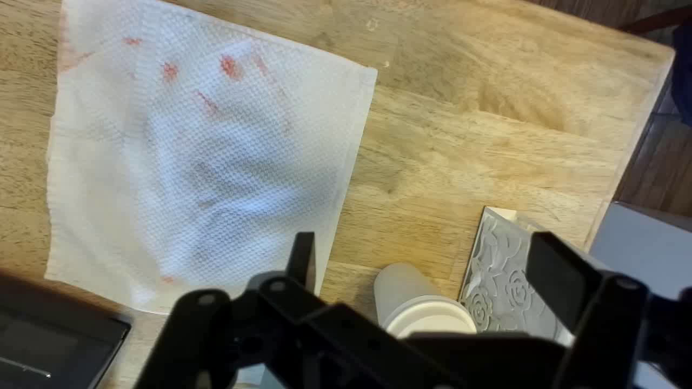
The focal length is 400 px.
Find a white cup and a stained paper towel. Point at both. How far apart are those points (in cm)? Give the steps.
White cup: pixel (414, 309), depth ≈ 35.2 cm
Stained paper towel: pixel (207, 125), depth ≈ 37.3 cm
Offset in the image plane ≈ 25.4 cm
Depth offset = 37.3 - 35.2 = 2.1 cm
Total distance = sqrt(offset in the image plane^2 + depth offset^2) = sqrt(25.4^2 + 2.1^2) = 25.5 cm
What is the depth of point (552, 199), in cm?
45.7
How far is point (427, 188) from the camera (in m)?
0.429
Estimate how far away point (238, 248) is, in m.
0.416
